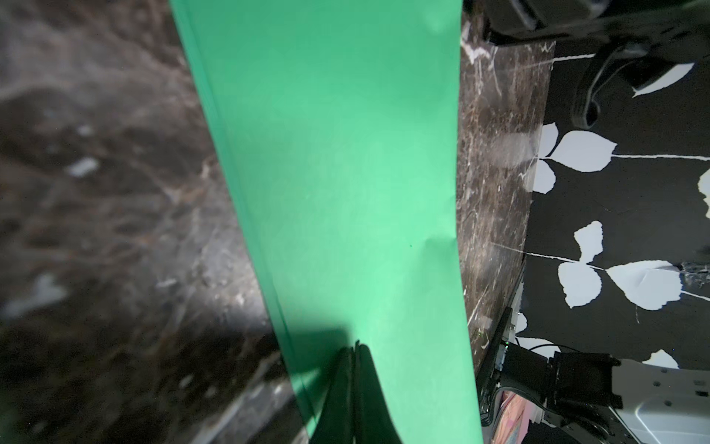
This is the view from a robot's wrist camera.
In this image, the depth of the green paper seen at (345, 173) is roughly 78 millimetres.
The image puts the surface at (339, 99) at a depth of 72 millimetres.
Seen from the camera, the surface at (470, 115) lies at a depth of 161 millimetres.
Between the surface at (390, 147) and the surface at (526, 31), the lens is nearest to the surface at (390, 147).
From the look of it, the surface at (371, 364) is 81 millimetres from the camera.
Along the camera's viewing axis, the surface at (625, 230) is 500 millimetres out.
In this image, the depth of the surface at (517, 351) is roughly 362 millimetres.
A string stretched from the surface at (390, 147) to the green paper seen at (345, 173) would measure 24 millimetres.
